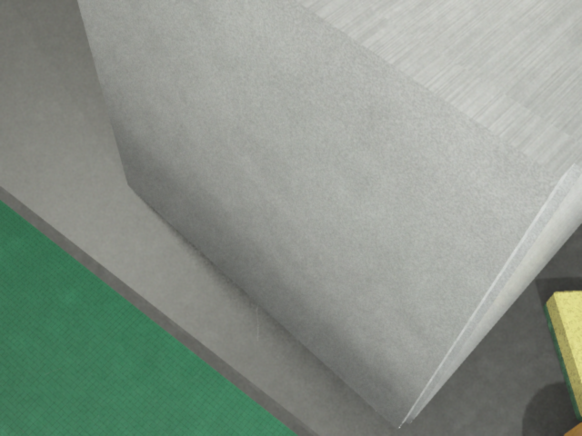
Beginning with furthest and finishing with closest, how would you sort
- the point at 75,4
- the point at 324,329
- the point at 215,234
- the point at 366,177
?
the point at 75,4, the point at 215,234, the point at 324,329, the point at 366,177

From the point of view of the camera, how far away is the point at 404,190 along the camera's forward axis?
273mm

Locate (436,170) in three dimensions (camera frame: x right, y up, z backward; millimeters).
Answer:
(54, 18, -250)

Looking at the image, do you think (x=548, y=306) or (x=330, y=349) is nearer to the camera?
(x=330, y=349)

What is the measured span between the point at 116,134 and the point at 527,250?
326mm

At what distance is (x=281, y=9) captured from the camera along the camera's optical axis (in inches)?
10.14

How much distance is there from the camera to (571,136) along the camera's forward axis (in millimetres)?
219

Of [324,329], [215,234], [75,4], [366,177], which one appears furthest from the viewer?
[75,4]

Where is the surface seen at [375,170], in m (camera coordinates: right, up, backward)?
(0.035, 0.020, -0.279)

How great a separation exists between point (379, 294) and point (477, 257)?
8.8 centimetres

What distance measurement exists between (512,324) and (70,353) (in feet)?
3.138

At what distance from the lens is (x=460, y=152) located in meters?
0.235

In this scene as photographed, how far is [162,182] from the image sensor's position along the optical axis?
1.575 ft

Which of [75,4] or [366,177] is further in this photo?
[75,4]

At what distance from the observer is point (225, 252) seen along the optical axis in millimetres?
477

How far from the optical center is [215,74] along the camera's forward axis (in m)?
0.326

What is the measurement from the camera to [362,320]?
38.0 centimetres

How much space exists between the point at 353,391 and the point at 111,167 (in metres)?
0.267

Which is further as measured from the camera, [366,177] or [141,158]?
[141,158]

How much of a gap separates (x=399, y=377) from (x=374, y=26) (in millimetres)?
223

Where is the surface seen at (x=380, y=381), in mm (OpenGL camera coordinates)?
(56, -101, -417)

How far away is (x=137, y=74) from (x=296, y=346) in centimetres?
21.6

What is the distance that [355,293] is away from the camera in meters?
0.366
